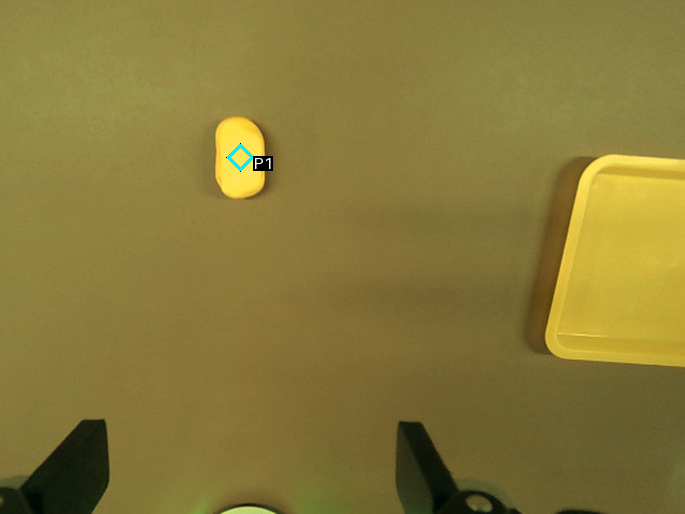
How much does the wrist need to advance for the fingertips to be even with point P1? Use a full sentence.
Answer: The along-axis distance from the fingertips to point P1 works out to 40.3 cm.
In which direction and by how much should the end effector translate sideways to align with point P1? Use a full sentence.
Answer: The side-to-side move that centers the gripper on point P1 is 4.0 cm left.
